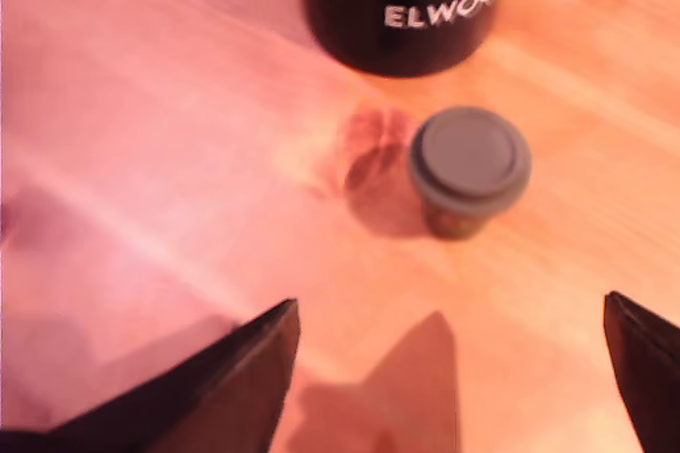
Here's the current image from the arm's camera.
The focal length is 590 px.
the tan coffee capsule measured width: 34 mm
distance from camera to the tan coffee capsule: 167 mm
